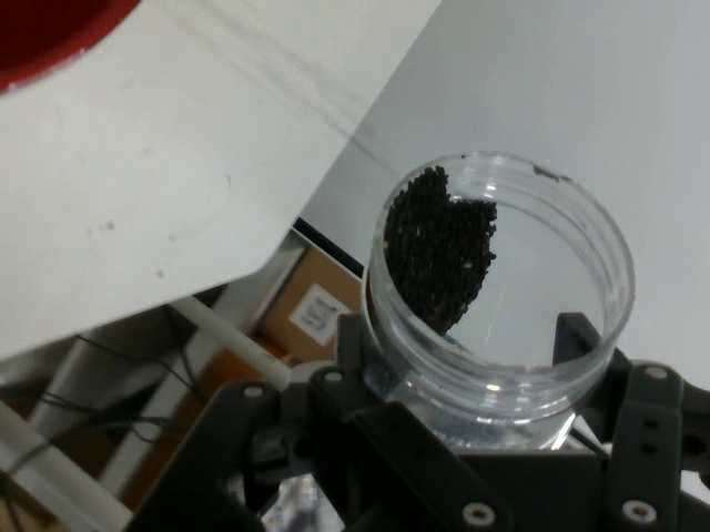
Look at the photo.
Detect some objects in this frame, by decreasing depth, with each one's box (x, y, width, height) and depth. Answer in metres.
brown cardboard box: [258, 248, 103, 113], 1.416 m
red bowl: [0, 0, 140, 91], 0.225 m

